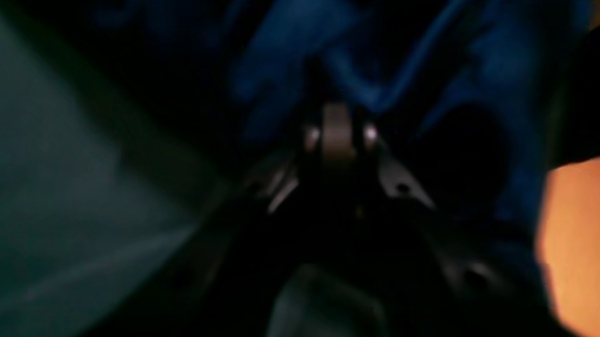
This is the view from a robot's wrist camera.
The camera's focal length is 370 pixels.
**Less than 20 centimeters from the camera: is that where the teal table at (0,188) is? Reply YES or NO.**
YES

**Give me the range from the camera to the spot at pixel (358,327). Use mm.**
144 millimeters or so.

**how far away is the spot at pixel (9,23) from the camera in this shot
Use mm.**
Roughly 135 millimeters.

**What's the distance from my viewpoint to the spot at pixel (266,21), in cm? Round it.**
It's about 13 centimeters away.

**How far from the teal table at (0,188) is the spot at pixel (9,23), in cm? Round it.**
They're about 6 centimeters apart.

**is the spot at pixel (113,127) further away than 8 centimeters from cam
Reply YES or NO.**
YES

